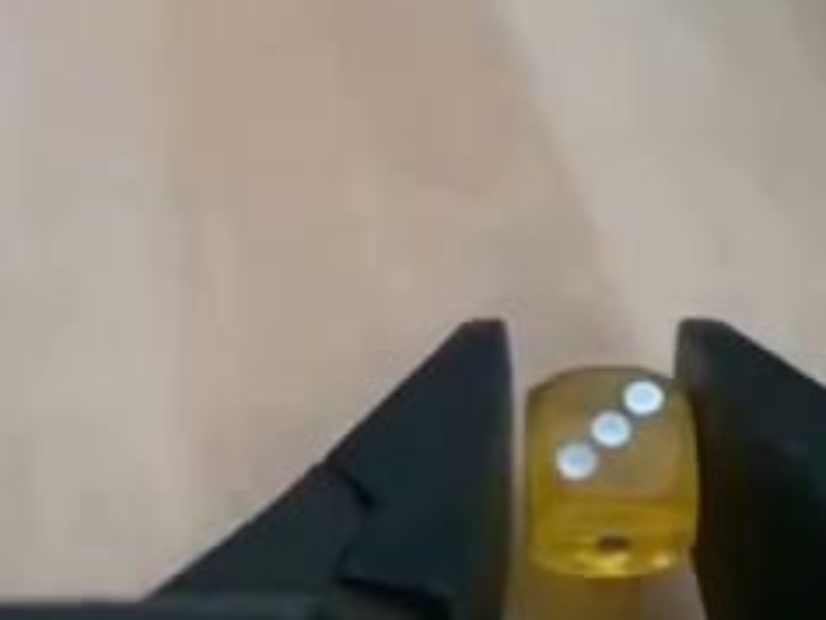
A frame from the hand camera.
the small yellow translucent die aperture needed (mm)	14
depth to the small yellow translucent die (mm)	91
